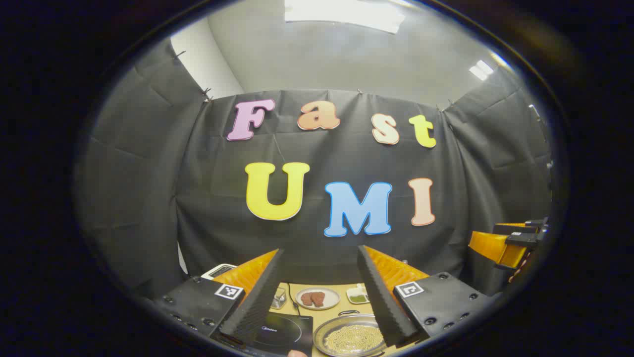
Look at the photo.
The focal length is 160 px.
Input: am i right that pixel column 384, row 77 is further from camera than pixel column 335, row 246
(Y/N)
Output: Y
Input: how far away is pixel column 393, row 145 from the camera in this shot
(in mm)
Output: 918 millimetres
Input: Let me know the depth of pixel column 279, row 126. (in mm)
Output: 928 millimetres
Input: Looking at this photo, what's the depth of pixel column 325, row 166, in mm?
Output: 891 millimetres
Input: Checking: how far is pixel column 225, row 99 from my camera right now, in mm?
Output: 933 millimetres
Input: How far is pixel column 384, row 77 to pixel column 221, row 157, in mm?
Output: 2480 millimetres
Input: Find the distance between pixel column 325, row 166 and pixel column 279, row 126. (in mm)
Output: 411 millimetres
